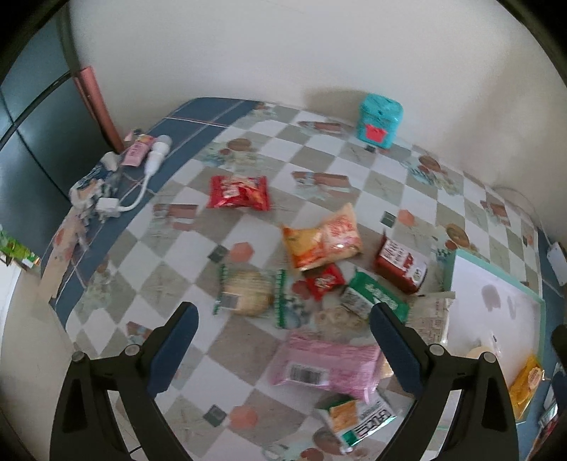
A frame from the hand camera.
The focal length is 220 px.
> what depth is the pink snack packet at (326, 365) at
[cm] Round it.
Approximately 17 cm.
> How far away from the viewer does the spot at pixel (260, 414) sit? [cm] Round it.
The depth is 18 cm.
> From the viewpoint of this shot, is the spot at pixel (212, 239) under 38 cm away? Return a boolean.
true
